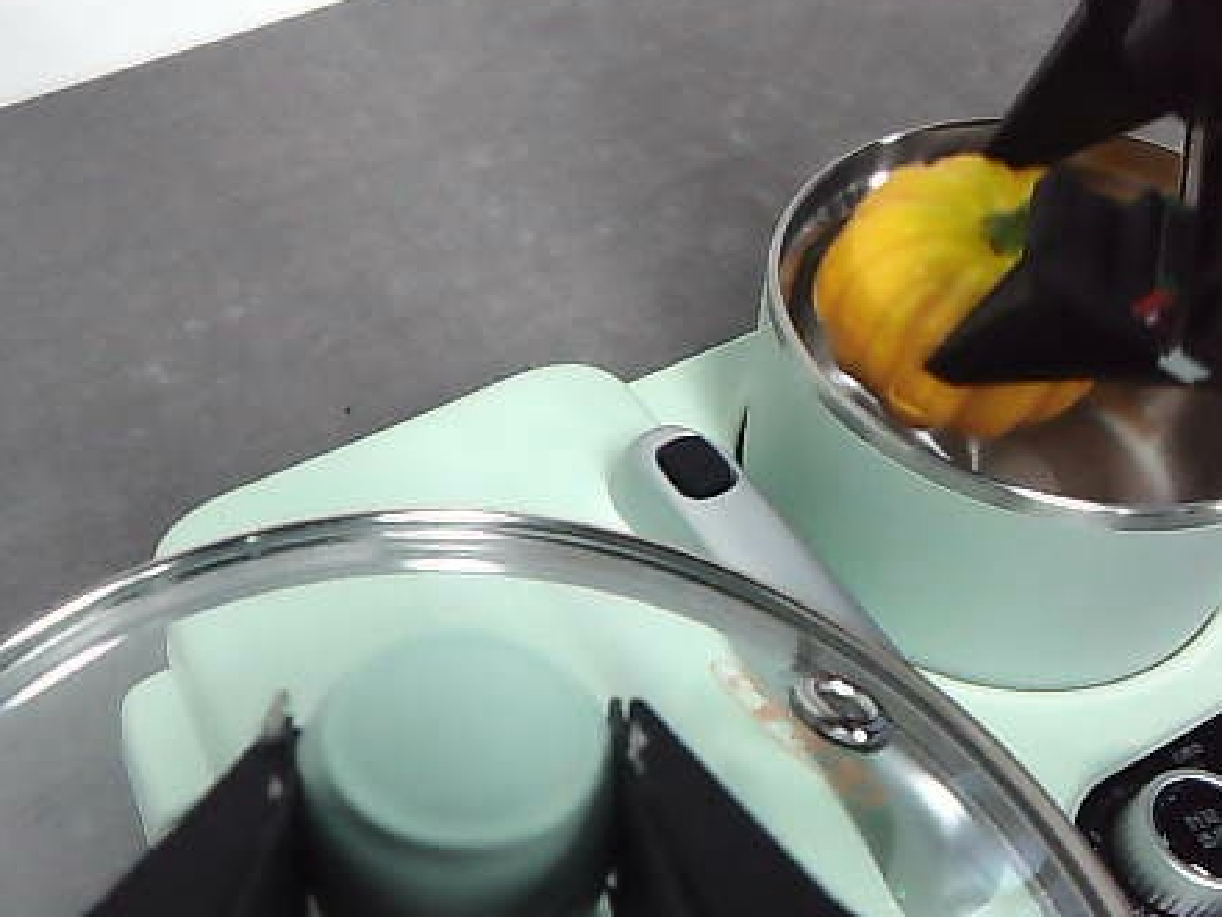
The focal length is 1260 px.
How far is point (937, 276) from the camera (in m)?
0.348
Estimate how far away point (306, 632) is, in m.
0.184
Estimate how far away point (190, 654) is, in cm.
18.2
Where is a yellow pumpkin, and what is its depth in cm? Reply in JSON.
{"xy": [928, 243], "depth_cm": 35.3}
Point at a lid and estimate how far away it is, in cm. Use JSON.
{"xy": [23, 790], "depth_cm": 17.0}
